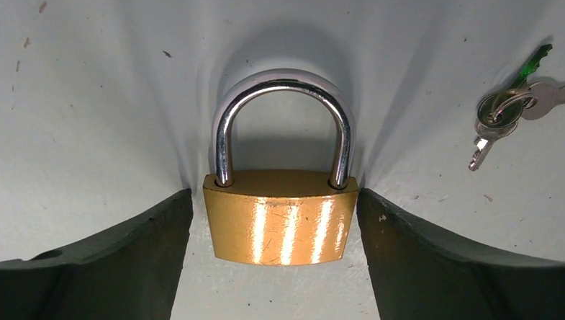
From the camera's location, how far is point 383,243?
113 millimetres

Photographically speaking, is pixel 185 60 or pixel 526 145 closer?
pixel 185 60

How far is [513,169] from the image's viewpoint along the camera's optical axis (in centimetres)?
14.2

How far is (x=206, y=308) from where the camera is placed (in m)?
0.225

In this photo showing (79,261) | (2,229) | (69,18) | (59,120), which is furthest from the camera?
(2,229)

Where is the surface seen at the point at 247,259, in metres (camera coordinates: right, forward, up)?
(-0.017, 0.148, -0.047)

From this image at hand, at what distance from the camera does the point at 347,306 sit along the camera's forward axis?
0.226 meters

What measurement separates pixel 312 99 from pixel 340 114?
0.040ft

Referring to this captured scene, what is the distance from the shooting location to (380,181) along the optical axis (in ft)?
0.480

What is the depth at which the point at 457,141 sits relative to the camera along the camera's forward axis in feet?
0.433

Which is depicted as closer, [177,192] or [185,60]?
[185,60]

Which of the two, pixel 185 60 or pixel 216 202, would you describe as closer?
pixel 185 60

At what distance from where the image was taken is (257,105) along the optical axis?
0.120m

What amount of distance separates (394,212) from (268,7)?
81mm

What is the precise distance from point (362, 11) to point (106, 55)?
0.088 m

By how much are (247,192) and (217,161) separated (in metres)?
0.018

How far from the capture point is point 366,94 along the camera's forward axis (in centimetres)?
11.8

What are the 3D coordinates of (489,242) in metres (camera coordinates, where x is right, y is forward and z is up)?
(0.119, 0.178, -0.047)

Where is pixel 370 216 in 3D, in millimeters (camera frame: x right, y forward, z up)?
(36, 128, -23)

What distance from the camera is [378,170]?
5.59 inches

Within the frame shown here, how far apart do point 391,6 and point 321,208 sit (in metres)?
0.079

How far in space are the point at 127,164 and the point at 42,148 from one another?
0.036 metres

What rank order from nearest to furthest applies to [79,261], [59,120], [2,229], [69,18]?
[79,261]
[69,18]
[59,120]
[2,229]
